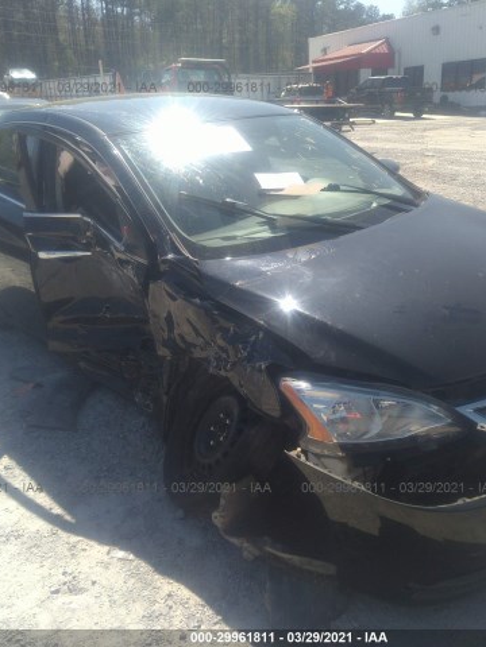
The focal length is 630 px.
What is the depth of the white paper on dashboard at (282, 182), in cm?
321.3
